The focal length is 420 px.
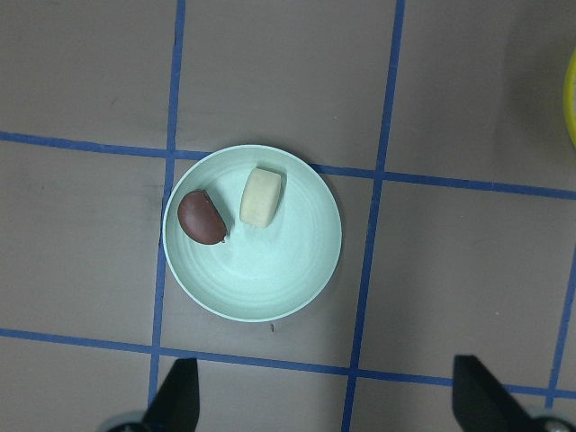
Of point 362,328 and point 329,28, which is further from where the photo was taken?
point 362,328

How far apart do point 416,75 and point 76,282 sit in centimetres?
46.5

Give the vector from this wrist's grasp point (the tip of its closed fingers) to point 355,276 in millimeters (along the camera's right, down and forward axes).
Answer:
(64, 13, 334)

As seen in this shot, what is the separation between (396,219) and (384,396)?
0.718 ft

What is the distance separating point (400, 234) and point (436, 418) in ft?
0.772

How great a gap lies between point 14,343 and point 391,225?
1.578 feet

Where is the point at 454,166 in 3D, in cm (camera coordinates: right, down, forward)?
(18.7, -5.9, 47.7)

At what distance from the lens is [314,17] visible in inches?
18.22

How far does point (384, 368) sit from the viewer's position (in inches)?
19.96

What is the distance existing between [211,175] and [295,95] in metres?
0.131

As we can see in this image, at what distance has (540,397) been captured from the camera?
506 millimetres

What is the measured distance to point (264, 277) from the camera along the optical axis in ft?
1.621

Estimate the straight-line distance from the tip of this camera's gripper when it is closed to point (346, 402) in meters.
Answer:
0.395

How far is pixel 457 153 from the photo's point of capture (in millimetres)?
476

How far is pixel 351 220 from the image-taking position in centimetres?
48.7

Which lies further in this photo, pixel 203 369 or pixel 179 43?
pixel 203 369

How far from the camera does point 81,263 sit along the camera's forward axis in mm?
500

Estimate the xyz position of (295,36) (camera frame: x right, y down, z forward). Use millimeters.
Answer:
(6, -202, 465)

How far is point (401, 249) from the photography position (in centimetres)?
49.0

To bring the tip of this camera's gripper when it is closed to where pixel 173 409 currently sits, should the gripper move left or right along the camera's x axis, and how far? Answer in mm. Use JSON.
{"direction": "left", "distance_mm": 45}

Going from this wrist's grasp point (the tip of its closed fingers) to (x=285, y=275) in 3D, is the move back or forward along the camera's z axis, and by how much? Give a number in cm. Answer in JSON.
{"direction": "forward", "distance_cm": 33.2}

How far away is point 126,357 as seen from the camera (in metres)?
0.512

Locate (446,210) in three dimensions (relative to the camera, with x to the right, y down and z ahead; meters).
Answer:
(0.181, -0.009, 0.483)

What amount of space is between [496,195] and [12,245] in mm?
574
